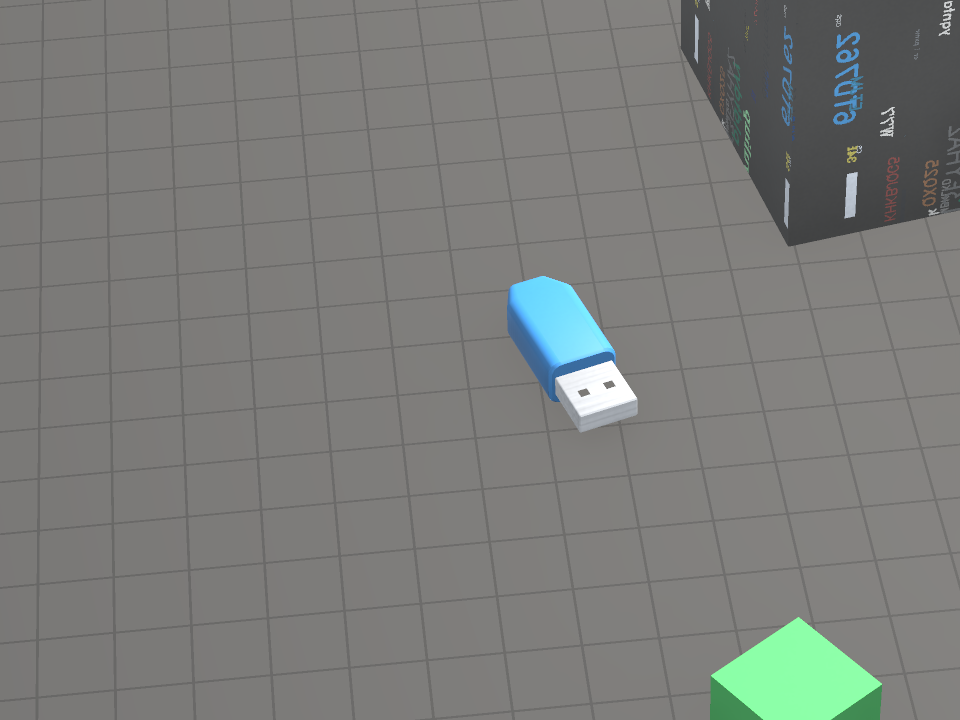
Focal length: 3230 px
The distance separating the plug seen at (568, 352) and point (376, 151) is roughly nine centimetres.
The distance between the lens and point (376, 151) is sixty-eight centimetres.
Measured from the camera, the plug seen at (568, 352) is sixty-two centimetres away.
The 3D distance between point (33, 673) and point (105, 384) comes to eight centimetres.
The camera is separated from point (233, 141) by sixty-nine centimetres.
